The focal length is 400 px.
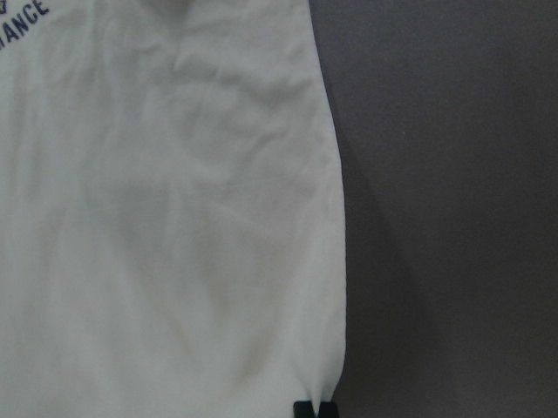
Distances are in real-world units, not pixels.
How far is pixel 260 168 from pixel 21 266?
127 mm

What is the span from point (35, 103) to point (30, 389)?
0.14 metres

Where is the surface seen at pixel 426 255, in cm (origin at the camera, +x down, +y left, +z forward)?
(2.1, -6.6, 18.1)

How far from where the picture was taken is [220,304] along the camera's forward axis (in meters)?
0.19

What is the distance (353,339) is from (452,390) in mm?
49

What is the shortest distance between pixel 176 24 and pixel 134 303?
0.13m

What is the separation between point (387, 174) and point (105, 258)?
0.14 metres

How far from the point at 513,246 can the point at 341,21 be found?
0.418 ft

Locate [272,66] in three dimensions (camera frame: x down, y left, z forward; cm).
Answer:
(-6.6, 0.4, 18.8)

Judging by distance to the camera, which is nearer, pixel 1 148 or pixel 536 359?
pixel 536 359

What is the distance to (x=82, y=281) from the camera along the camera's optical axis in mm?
193

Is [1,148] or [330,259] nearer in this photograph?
[330,259]

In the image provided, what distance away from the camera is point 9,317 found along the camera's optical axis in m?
0.20

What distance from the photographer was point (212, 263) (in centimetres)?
18.8

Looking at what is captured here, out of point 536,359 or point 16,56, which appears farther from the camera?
point 16,56

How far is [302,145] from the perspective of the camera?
0.611ft

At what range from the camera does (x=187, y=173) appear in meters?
0.19

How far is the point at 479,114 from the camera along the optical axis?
0.18 metres

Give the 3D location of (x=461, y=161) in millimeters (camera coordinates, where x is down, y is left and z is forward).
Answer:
(-21, -81, 179)

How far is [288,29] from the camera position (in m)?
0.19

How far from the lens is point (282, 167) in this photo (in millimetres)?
187
